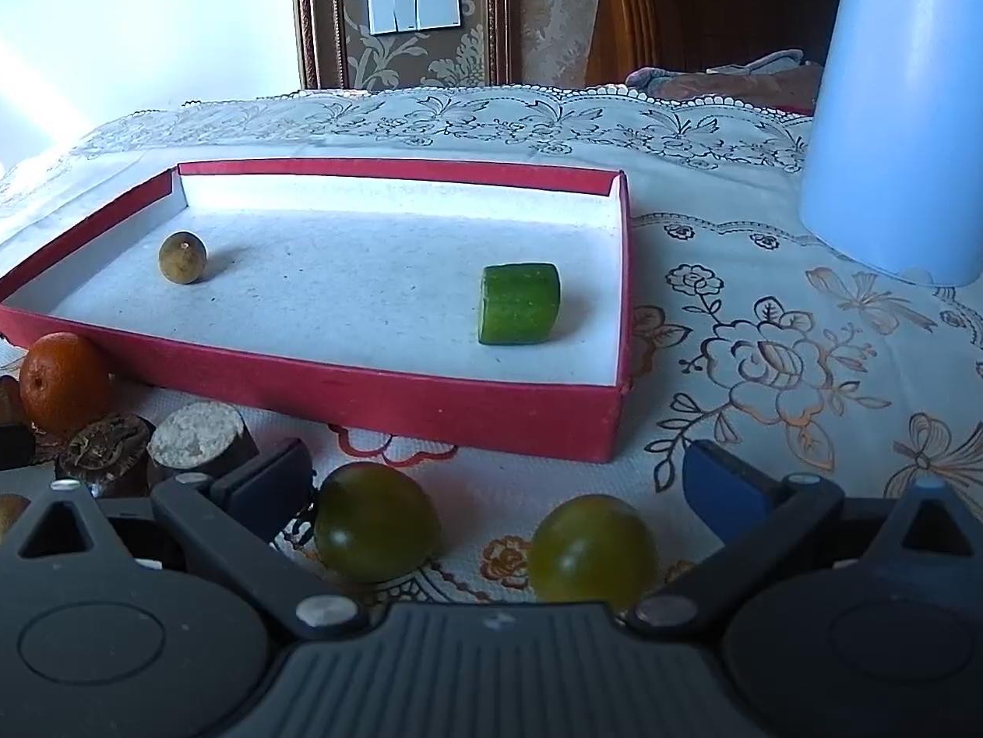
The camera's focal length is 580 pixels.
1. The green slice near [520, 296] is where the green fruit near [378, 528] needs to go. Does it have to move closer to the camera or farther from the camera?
Farther
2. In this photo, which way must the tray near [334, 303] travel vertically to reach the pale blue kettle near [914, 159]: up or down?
Up
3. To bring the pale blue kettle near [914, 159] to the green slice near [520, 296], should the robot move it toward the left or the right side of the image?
Left
